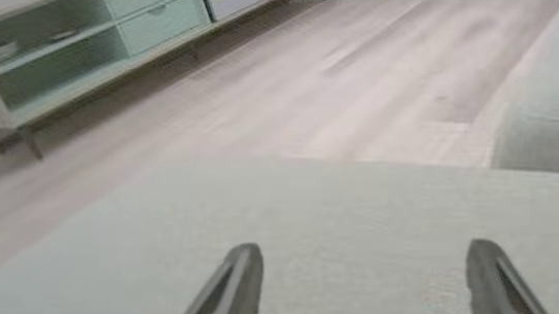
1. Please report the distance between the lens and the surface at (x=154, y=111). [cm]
The surface at (x=154, y=111) sits about 213.4 cm away.
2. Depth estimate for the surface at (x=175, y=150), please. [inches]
It's roughly 67.3 in from the lens.
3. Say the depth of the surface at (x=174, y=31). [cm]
Somewhere near 239.3 cm.
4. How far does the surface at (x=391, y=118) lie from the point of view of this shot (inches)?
The surface at (x=391, y=118) sits about 56.9 in away.
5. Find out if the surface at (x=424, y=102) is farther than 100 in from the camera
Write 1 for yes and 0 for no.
0
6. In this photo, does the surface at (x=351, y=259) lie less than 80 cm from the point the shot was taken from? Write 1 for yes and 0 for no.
1
